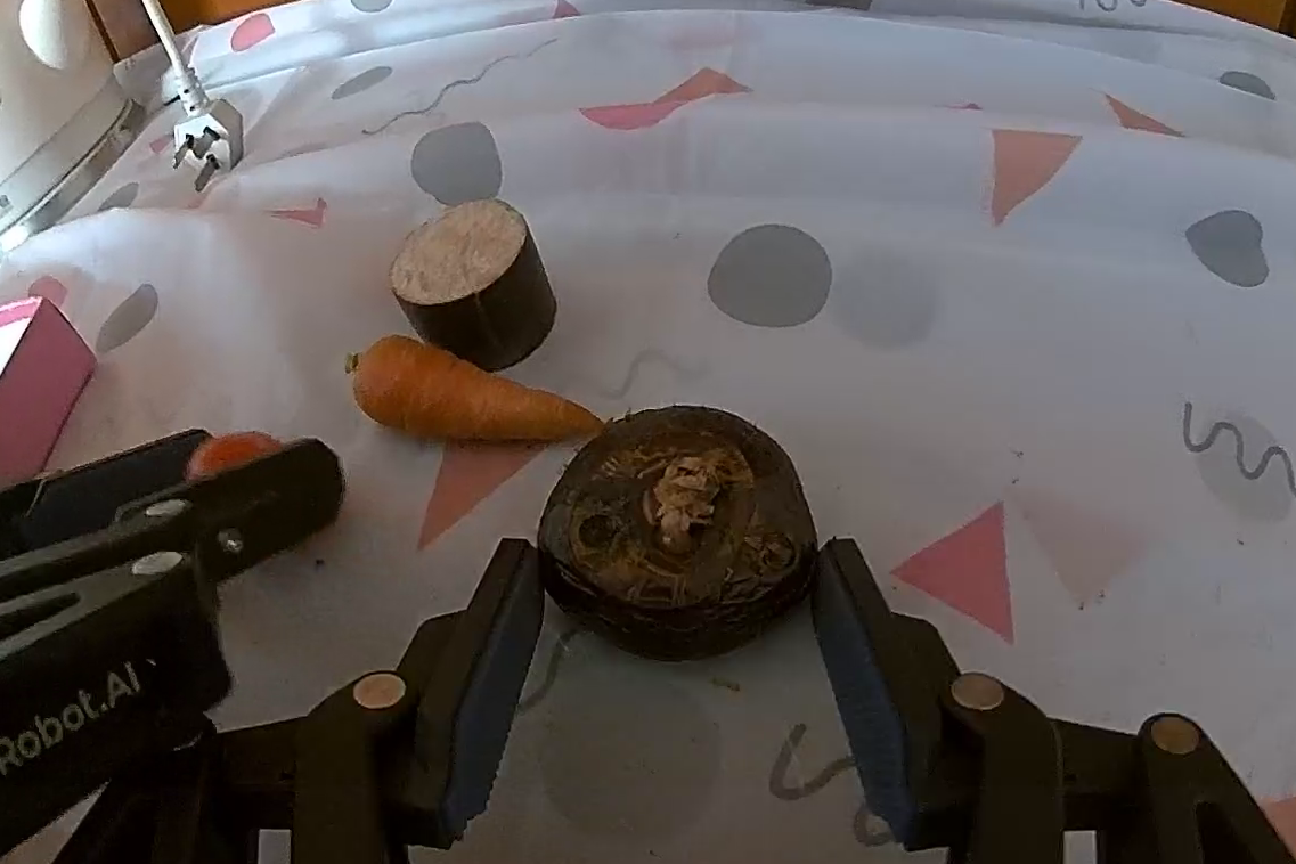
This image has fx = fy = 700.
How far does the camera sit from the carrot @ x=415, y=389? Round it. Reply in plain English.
The depth at the carrot @ x=415, y=389 is 6 inches.
